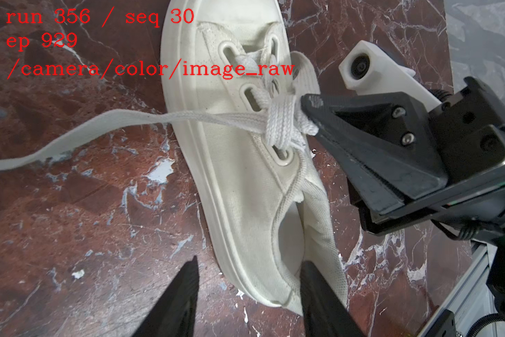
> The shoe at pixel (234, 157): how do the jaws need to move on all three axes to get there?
0.3 inches to the left, 0.5 inches up and 2.6 inches forward in the hand's frame.
